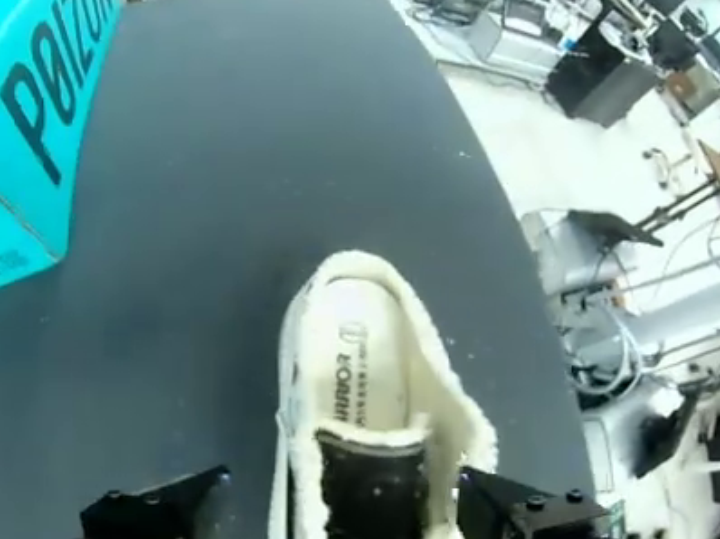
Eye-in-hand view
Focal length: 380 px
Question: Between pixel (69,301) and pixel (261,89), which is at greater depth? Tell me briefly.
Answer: Of pixel (69,301) and pixel (261,89), the more remote from the camera is pixel (261,89).

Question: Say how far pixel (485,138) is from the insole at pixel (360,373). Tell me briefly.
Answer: Straight-line distance, pixel (485,138) to the insole at pixel (360,373): 158.0 centimeters.

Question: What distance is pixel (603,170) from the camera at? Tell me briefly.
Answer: Relative to the camera, pixel (603,170) sits at a depth of 179.9 centimeters.

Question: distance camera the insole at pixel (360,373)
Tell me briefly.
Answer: The insole at pixel (360,373) appears at a camera distance of 19.6 centimeters.

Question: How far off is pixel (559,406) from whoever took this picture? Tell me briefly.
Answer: The camera is separated from pixel (559,406) by 27.9 centimeters.

